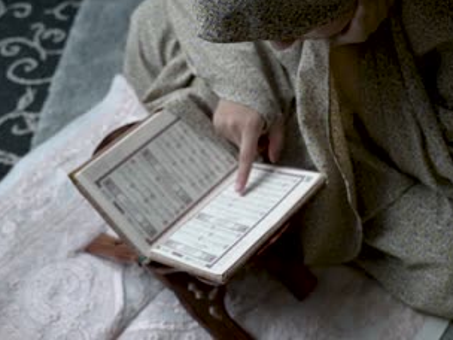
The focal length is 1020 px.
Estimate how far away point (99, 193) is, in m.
1.113
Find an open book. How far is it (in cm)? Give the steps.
Pixel: (189, 197)
Edges: (76, 170), (288, 218)
Span in the image = sqrt((288 - 76)**2 + (218 - 170)**2) = 217 px
True span ~ 24.0 cm
Depth = focal length * true span / span in the image = 1020 * 24.0 / 217 = 112.8 cm
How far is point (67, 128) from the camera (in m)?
1.472
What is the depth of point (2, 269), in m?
1.311
